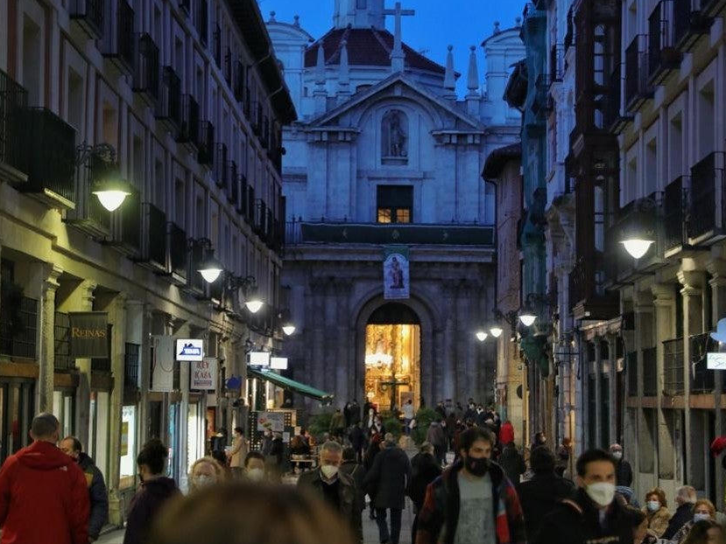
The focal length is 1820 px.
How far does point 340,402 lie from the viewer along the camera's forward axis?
78368 millimetres

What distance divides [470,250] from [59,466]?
66.0 meters

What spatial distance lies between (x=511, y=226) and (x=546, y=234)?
14585 mm

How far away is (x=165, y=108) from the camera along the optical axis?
1280 inches

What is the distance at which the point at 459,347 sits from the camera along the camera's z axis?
3085 inches

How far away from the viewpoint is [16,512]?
482 inches

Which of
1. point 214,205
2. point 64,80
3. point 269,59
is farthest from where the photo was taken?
point 269,59

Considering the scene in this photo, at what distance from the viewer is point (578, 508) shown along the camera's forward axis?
914cm

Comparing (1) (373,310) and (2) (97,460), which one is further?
(1) (373,310)

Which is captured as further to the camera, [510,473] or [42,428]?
[510,473]

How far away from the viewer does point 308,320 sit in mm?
78277

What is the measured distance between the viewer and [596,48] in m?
35.7

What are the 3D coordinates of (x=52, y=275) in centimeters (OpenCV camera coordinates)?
(-404, 5, 2368)

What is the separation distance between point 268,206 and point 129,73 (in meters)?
31.6

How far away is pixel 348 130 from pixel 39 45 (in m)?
57.9

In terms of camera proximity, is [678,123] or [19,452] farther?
[678,123]

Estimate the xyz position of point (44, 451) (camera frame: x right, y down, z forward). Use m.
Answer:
(-2.16, 1.22, 12.29)

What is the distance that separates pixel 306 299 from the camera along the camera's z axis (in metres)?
78.5

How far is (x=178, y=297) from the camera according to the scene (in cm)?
3664

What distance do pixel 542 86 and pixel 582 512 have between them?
139ft

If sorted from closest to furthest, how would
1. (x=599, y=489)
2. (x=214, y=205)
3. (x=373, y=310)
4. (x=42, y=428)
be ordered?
(x=599, y=489)
(x=42, y=428)
(x=214, y=205)
(x=373, y=310)

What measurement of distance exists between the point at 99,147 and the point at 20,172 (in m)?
4.97

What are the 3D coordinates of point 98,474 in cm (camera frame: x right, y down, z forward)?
(-230, 176, 1581)
